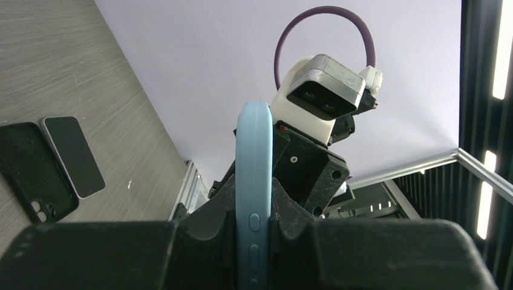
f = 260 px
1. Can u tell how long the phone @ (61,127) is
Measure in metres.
0.145 metres
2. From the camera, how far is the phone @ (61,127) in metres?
0.445 metres
